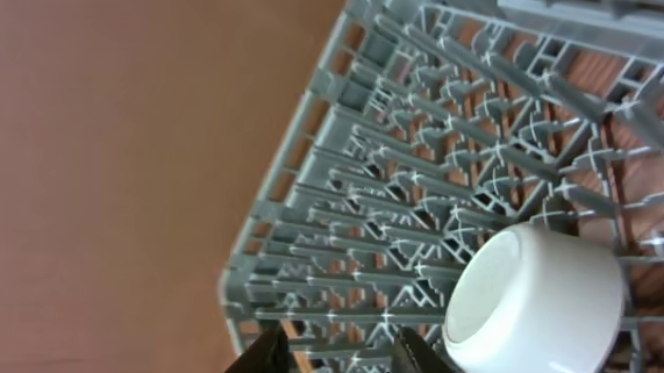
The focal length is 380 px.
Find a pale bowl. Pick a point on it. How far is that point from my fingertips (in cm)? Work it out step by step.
Where the fingertips would meet: at (337, 346), depth ≈ 9.5 cm
Pale bowl: at (534, 320), depth ≈ 20.2 cm
Ahead = object depth − fingertip depth = 20.2 − 9.5 = 10.7 cm
Right of the fingertips ≈ 10.5 cm
Down from the fingertips ≈ 2.6 cm
Distance = √(ahead² + right² + down²) = √(10.7² + 10.5² + 2.6²) = 15.2 cm
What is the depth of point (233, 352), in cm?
71.6
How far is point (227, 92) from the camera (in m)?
0.487
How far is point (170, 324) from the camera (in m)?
0.654
